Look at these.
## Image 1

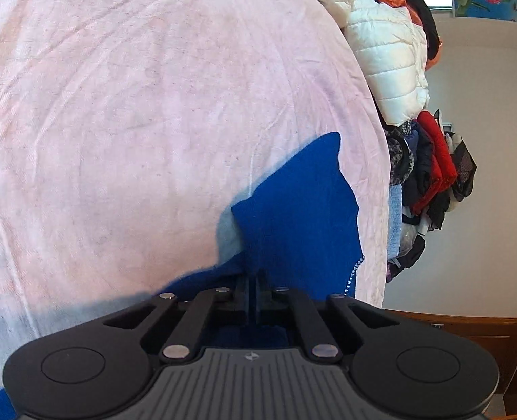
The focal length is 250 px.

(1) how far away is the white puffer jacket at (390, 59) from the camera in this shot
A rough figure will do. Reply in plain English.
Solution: Looks like 42 cm.
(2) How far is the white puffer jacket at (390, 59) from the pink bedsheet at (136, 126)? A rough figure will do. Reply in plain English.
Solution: Close to 55 cm.
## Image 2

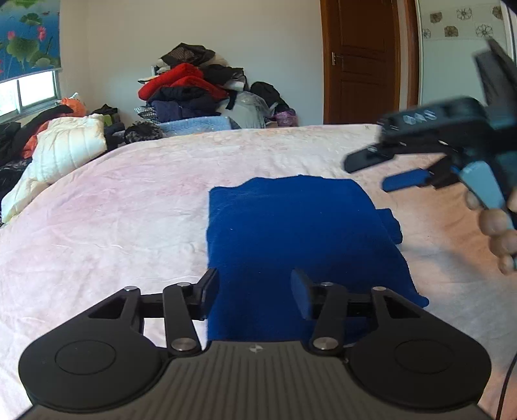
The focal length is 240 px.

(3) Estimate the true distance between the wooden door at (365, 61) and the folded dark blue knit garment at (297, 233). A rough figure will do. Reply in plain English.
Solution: Roughly 257 cm.
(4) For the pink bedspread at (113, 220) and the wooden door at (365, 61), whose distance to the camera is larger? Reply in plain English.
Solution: The wooden door is the more distant one.
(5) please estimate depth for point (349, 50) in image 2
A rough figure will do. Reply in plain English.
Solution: Maybe 191 cm.
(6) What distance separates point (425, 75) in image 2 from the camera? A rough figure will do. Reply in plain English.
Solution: Looks like 103 cm.
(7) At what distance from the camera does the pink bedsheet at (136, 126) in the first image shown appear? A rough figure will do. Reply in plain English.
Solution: I'd estimate 10 cm.
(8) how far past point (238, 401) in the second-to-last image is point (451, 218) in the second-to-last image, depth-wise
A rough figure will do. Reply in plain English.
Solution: Roughly 170 cm.
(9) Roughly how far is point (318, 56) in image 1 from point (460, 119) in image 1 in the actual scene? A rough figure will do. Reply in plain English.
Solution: Roughly 237 cm.
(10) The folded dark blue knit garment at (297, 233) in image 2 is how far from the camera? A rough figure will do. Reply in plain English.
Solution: It's 25 cm away.
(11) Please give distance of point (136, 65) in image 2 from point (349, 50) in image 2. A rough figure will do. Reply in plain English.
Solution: Straight line: 223 cm.
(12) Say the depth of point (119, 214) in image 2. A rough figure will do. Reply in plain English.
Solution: That's 37 cm.
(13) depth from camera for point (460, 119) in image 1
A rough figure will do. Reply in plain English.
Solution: Its depth is about 168 cm.
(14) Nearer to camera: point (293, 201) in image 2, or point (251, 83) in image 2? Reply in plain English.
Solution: Point (293, 201) in image 2 is the nearer one.
